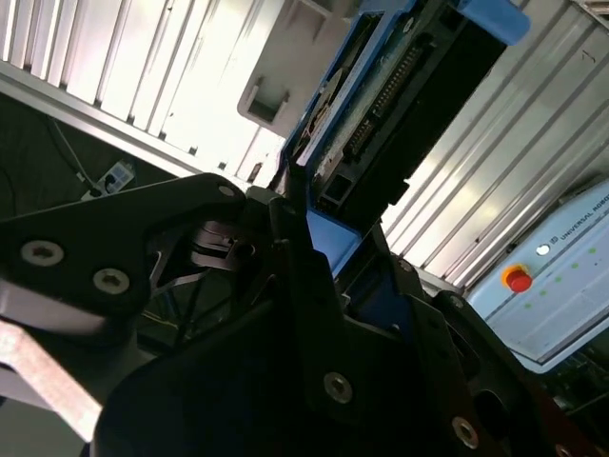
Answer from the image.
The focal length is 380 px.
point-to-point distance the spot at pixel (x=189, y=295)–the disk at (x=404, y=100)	1531 mm
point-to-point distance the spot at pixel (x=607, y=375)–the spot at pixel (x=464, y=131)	1973 mm
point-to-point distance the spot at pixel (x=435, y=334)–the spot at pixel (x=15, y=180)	1692 mm
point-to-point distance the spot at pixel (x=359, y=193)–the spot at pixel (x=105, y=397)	89 mm
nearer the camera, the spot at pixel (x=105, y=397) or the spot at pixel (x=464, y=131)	the spot at pixel (x=105, y=397)
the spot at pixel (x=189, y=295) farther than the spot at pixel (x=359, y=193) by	1405 mm
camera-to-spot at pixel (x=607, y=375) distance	1757 mm
